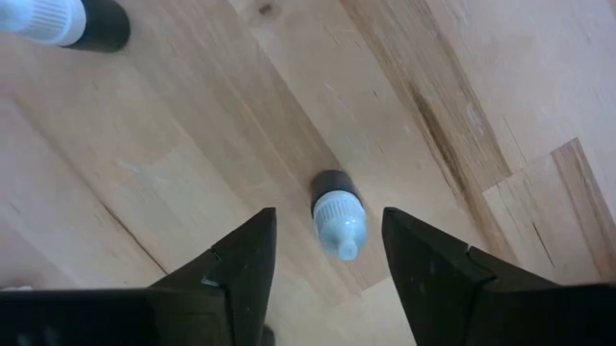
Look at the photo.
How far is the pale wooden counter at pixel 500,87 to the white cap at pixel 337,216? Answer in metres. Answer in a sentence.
They're about 0.087 meters apart.
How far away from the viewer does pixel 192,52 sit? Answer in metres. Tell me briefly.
Maybe 0.117 meters.
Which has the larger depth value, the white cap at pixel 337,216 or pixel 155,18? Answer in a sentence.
Pixel 155,18 sits farther back.
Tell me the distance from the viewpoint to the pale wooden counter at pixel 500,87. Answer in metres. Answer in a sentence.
I'd say 0.122 meters.
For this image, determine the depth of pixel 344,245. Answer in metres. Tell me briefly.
About 0.088 meters from the camera.
